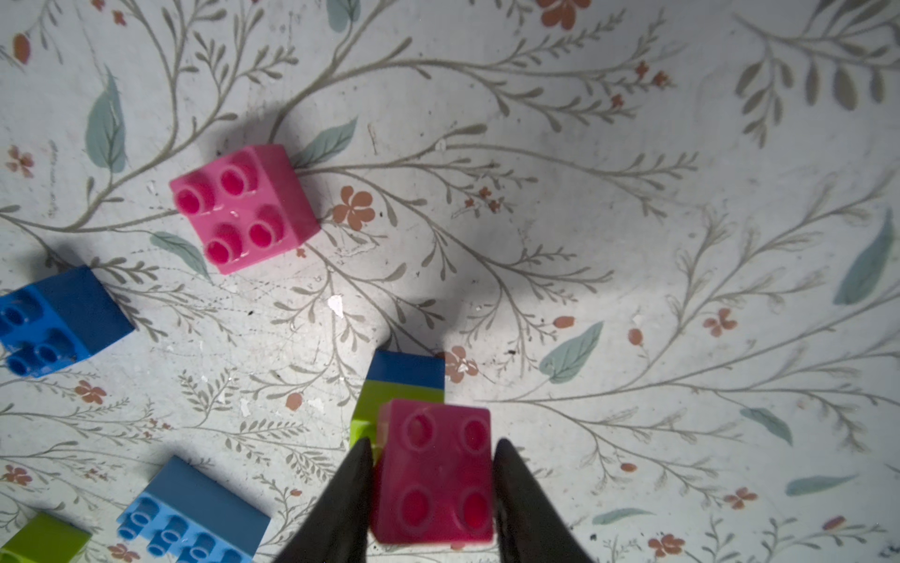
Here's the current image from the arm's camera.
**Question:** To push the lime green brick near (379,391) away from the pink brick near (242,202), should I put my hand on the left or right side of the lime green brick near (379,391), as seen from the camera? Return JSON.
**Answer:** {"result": "left"}

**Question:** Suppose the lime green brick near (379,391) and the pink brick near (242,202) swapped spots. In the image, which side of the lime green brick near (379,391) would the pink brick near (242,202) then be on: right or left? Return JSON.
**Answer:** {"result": "right"}

